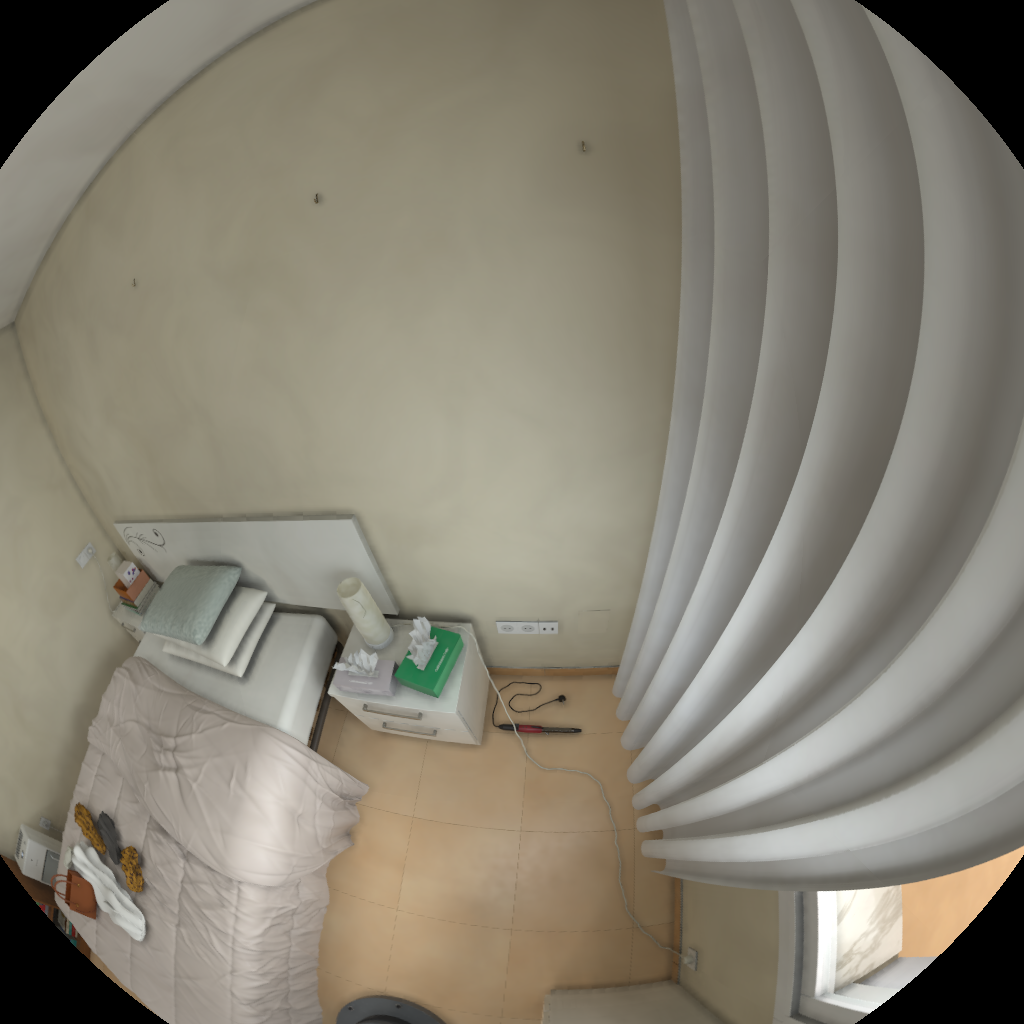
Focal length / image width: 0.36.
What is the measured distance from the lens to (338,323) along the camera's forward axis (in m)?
0.731

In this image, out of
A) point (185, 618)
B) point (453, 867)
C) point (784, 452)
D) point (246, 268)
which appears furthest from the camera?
point (185, 618)

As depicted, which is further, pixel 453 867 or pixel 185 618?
pixel 185 618

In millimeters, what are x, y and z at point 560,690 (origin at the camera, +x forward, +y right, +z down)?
(1589, 227, 834)

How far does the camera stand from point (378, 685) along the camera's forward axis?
43.76 inches

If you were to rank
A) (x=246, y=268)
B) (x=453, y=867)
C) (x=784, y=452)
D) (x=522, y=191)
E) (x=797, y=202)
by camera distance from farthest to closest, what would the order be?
(x=453, y=867), (x=246, y=268), (x=522, y=191), (x=784, y=452), (x=797, y=202)

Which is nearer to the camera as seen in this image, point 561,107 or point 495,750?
point 561,107

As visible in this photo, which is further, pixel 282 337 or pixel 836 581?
pixel 282 337

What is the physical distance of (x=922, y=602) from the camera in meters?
0.208

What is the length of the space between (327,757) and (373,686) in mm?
740

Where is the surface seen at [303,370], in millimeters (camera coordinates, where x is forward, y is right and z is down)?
(808, -539, -366)

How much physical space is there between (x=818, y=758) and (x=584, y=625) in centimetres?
113.5

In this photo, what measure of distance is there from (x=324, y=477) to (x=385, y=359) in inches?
17.27

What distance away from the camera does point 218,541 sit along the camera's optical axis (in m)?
1.244

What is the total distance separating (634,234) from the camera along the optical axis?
572 millimetres

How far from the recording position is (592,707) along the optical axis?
4.922ft

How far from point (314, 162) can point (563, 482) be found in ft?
3.365

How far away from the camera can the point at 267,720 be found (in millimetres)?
1036

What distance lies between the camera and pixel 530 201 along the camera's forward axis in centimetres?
55.0

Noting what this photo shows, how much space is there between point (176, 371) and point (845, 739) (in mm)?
1687

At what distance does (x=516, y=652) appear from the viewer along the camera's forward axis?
1547mm

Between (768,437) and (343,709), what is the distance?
198.1cm

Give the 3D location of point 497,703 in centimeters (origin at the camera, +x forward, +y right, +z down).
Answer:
(156.6, -6.7, 88.8)
